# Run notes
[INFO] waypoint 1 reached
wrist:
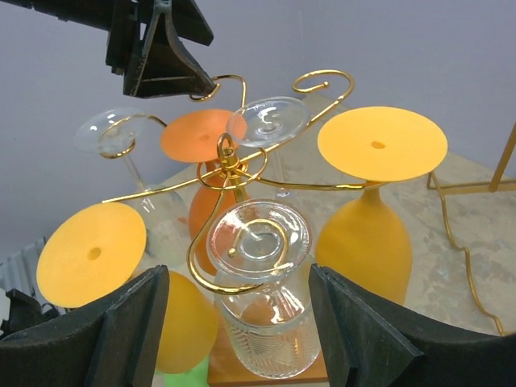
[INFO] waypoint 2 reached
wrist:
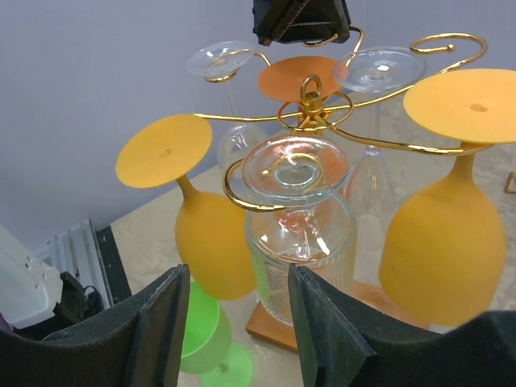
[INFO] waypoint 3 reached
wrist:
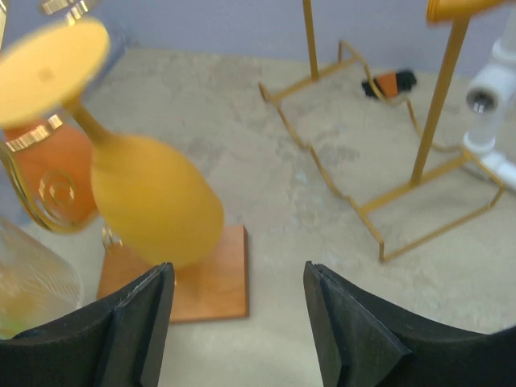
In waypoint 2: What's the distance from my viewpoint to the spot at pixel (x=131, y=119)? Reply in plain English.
26.0 in from the camera.
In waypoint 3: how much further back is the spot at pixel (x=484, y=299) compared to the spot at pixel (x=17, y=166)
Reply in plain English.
I'd say 4.8 in.
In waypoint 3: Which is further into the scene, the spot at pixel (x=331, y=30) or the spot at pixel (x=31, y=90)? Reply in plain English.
The spot at pixel (x=331, y=30) sits farther back.
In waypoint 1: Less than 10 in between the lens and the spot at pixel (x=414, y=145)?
yes
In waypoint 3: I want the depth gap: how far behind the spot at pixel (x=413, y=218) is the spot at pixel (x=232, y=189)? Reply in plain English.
3.5 in, approximately.
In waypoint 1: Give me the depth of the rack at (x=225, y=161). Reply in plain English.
It's 10.6 in away.
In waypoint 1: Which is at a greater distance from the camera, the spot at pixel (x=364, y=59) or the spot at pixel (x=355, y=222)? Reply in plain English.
The spot at pixel (x=364, y=59) is further.
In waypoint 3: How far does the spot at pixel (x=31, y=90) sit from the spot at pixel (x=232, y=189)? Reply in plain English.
Close to 15.0 in.
